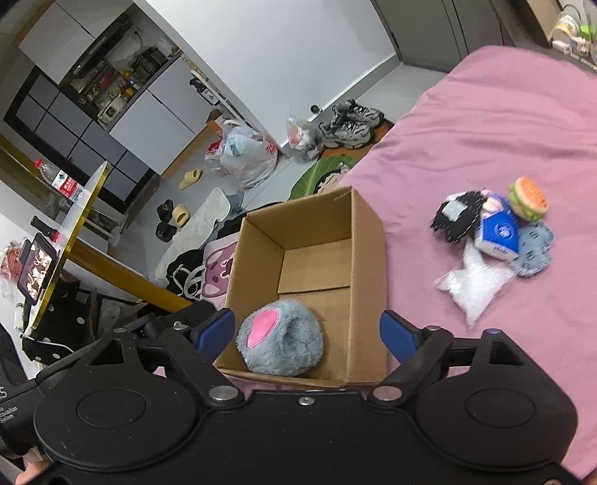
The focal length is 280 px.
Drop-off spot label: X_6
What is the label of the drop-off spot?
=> X_6
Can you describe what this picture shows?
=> A black gripper with blue pads is held over an open box with a fluffy grey item inside, next to a pink-covered bed with a few small toys on it, with shoes, bags and a kitchen area in the background.
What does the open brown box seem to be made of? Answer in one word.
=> Cardboard
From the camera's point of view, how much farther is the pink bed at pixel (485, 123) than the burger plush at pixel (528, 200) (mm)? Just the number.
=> 100
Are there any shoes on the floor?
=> Yes, there are shoes on the floor.
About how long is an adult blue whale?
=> An adult blue whale is usually about 25 metres long.
